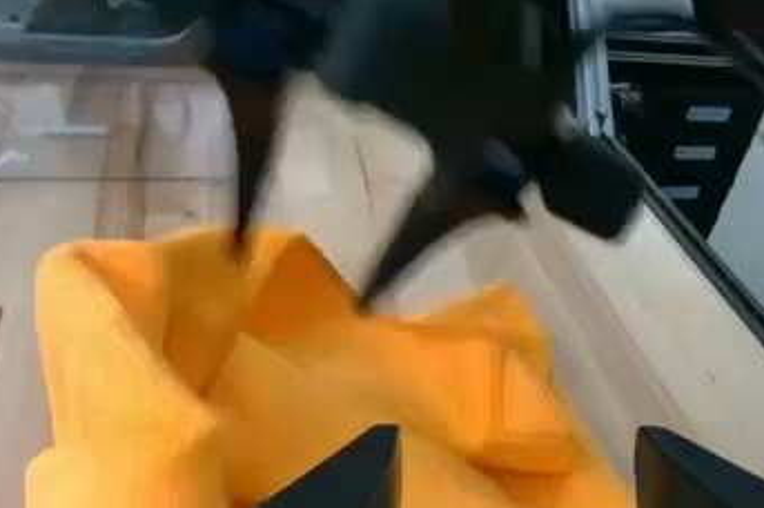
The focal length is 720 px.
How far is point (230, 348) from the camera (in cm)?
26.4
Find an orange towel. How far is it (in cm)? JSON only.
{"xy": [221, 370], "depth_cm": 25.8}
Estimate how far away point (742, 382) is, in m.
0.35
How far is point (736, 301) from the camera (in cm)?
40.2
